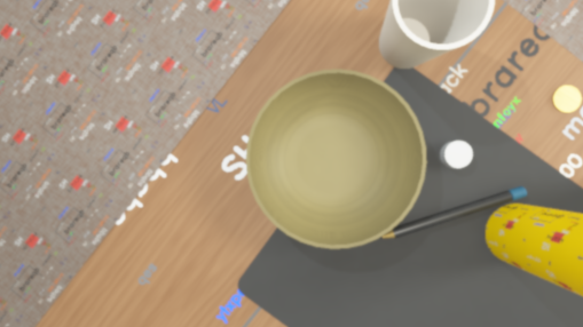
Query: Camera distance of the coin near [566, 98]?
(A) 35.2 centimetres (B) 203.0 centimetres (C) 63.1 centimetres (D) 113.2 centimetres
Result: (A)
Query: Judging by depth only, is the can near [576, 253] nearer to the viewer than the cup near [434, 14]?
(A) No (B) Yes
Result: (B)
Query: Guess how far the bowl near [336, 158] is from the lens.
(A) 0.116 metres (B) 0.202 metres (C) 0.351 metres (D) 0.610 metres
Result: (C)
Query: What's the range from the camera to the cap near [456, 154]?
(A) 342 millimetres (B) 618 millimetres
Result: (A)
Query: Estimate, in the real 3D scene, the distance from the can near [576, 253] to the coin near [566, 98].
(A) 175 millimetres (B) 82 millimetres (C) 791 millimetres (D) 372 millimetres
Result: (A)
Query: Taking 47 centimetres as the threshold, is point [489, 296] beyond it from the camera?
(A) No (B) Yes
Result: (A)
